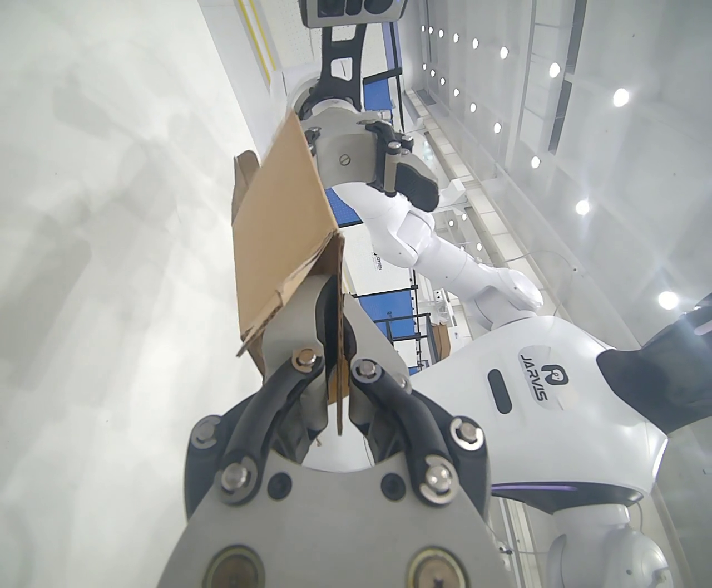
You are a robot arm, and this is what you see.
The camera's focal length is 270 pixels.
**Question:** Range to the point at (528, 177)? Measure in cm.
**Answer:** 446.9 cm

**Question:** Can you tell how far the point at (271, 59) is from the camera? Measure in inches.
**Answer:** 90.1 in

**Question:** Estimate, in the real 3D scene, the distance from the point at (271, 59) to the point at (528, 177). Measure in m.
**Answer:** 4.457 m

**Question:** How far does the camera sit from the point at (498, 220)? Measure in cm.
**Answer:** 526.8 cm

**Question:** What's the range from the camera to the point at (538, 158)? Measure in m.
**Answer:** 4.140 m

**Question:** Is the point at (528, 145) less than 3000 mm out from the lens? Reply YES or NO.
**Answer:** NO

